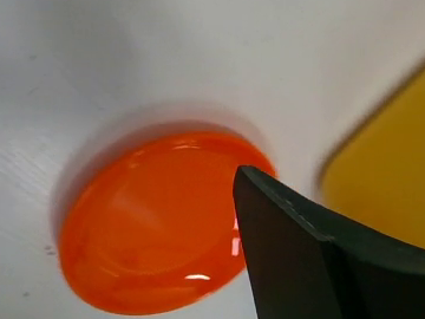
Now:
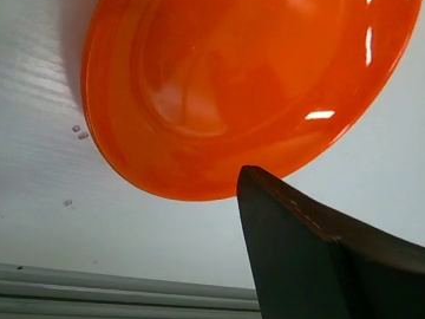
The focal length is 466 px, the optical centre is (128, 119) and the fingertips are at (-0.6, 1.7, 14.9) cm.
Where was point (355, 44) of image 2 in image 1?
[229, 241]
